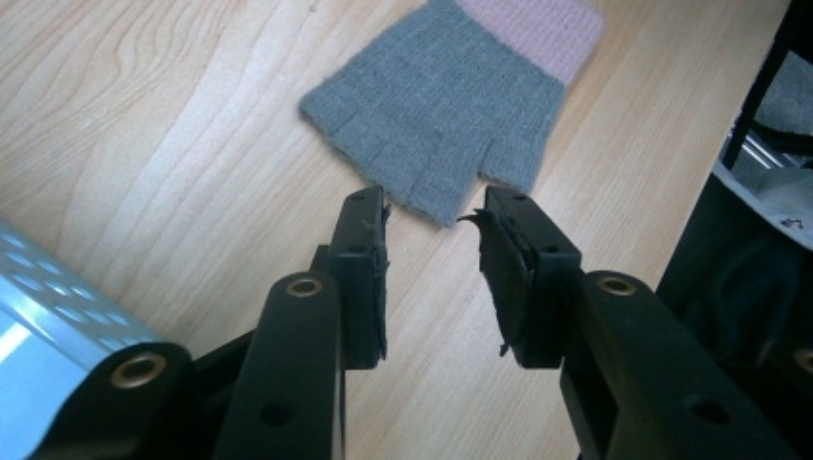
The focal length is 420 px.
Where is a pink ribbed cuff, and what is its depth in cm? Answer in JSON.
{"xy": [549, 29], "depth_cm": 22.3}
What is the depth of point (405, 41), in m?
0.21
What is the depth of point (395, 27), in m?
0.21
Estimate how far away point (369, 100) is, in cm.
20.1
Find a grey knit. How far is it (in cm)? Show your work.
Pixel: (438, 102)
Edge pixels: (362, 52), (531, 182)
Size in pixels = √((531 − 362)² + (182 − 52)²) = 213 px
Physical size ≈ 10.7 cm
Depth = focal length × physical size ÷ size in pixels = 420 × 10.7 ÷ 213 = 21.1 cm
